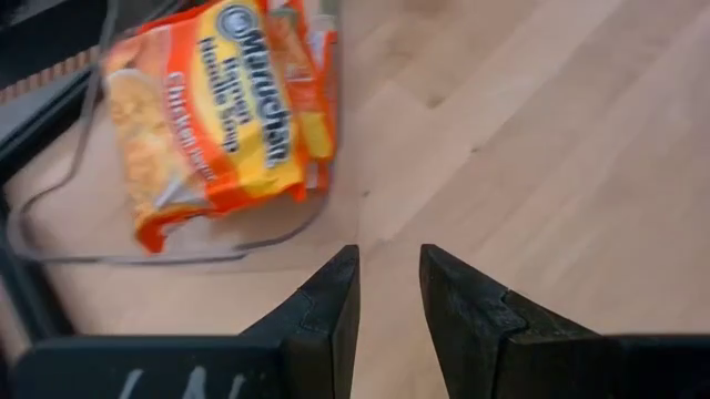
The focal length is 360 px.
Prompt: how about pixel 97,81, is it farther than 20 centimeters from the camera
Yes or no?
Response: Yes.

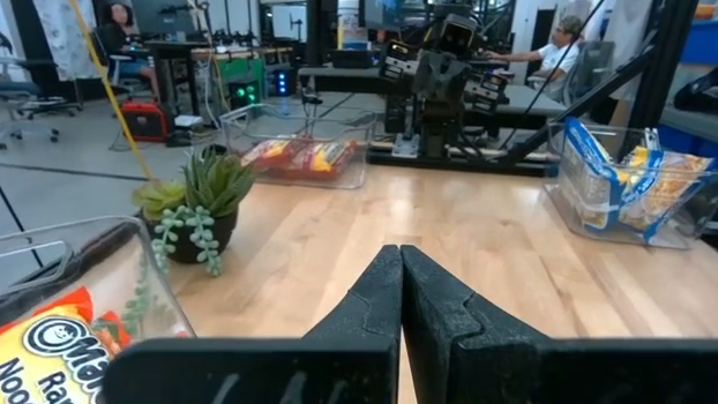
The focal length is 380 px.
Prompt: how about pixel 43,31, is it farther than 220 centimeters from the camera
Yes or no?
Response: Yes.

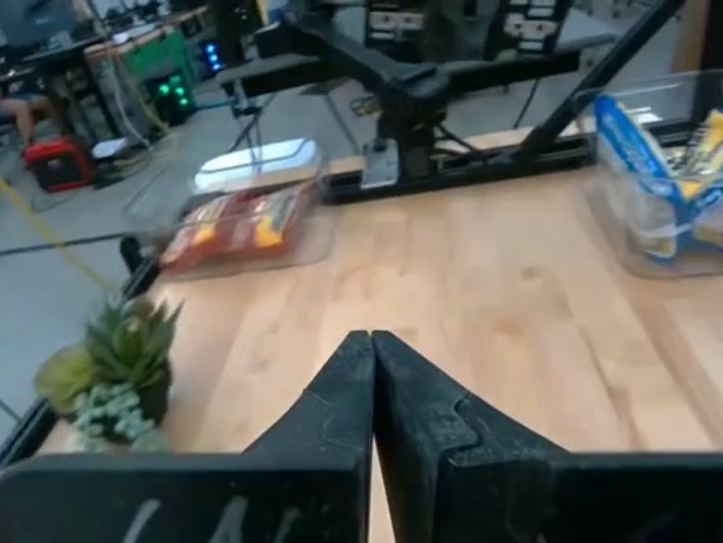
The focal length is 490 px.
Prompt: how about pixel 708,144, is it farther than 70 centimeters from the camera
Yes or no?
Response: No.

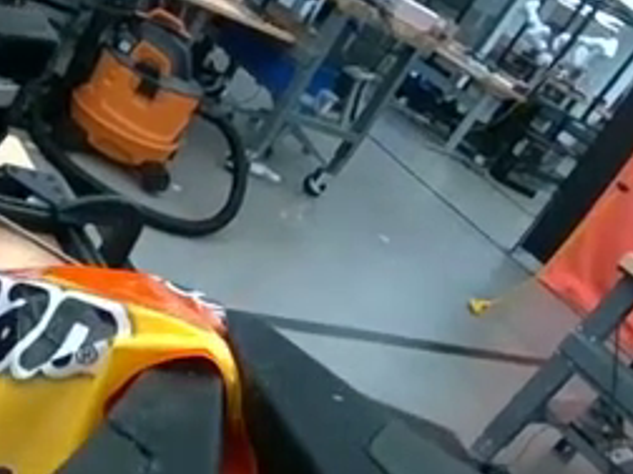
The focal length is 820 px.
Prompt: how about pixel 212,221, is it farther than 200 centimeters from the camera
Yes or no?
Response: Yes.

